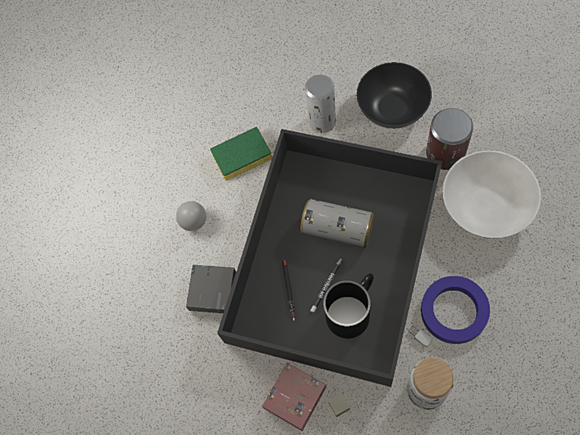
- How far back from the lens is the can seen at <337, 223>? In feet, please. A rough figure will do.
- 4 feet.
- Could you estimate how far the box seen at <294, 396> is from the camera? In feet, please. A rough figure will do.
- 4 feet.
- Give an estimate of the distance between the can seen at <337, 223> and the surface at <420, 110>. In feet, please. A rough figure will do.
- 1 foot.
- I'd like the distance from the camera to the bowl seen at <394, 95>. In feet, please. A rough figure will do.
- 5 feet.
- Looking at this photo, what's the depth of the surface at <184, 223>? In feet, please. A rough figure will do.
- 4 feet.
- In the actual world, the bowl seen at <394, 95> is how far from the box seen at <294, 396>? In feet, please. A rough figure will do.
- 2 feet.
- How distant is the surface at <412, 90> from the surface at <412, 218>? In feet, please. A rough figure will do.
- 1 foot.
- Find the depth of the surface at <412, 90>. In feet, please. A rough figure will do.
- 5 feet.
